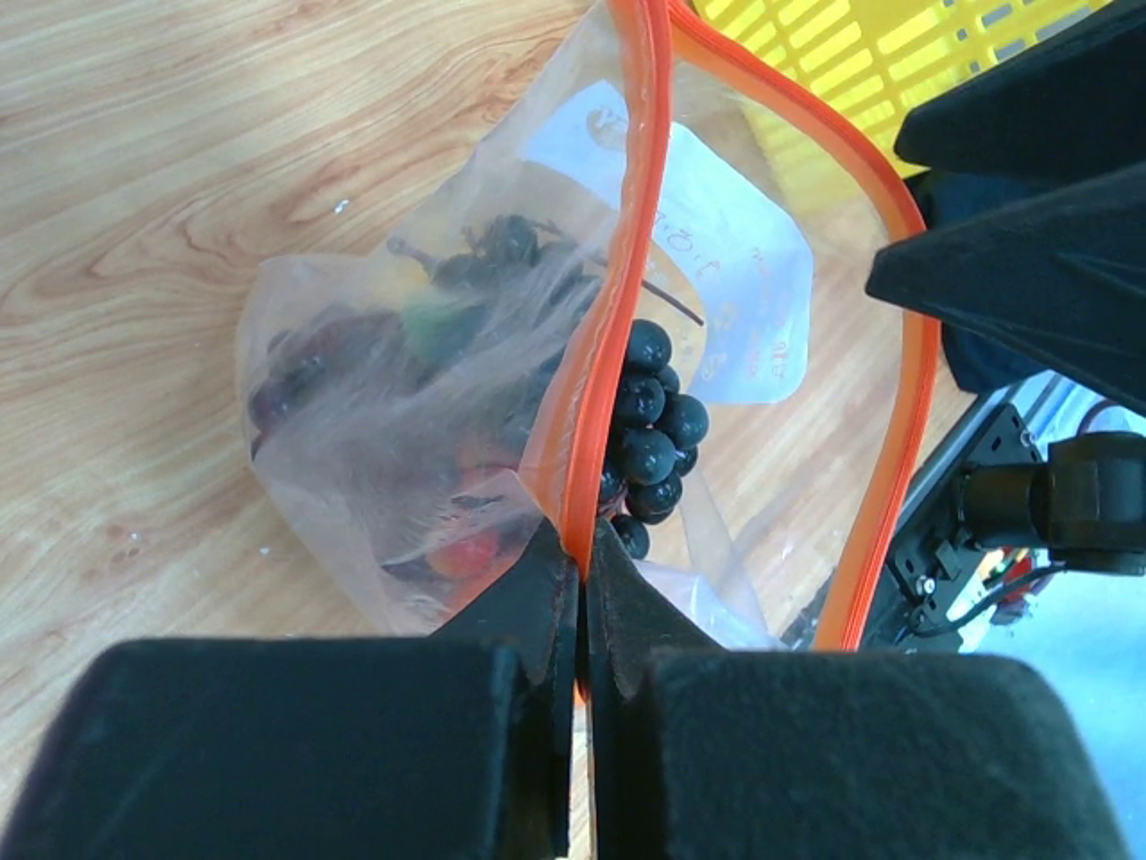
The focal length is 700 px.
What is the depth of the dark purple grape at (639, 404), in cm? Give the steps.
Real size ~ 1.5 cm
Opposite edges: (639, 377), (639, 425)
Size in the image = 425 - 377 = 48 px
Depth = focal length * real size / size in the image = 700 * 1.5 / 48 = 21.9 cm
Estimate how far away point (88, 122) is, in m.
0.295
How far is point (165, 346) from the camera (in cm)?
30.0
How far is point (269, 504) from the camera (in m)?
0.314
